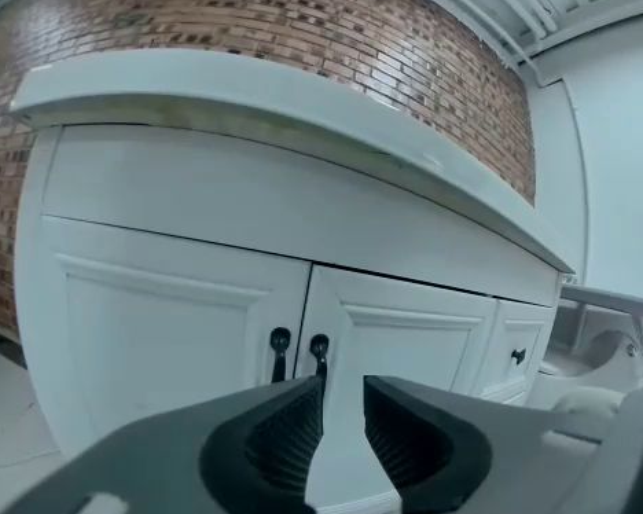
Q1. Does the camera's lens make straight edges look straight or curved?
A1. Curved, like a fisheye lens

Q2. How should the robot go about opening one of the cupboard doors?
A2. Grip its handle and pull gently

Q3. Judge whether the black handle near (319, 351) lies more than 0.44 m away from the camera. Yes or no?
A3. no

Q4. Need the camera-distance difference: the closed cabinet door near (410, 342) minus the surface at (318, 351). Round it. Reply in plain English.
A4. Around 0.03 m deeper.

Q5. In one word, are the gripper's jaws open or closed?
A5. Open

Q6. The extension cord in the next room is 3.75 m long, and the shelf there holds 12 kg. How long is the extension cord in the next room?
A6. 3.75 m

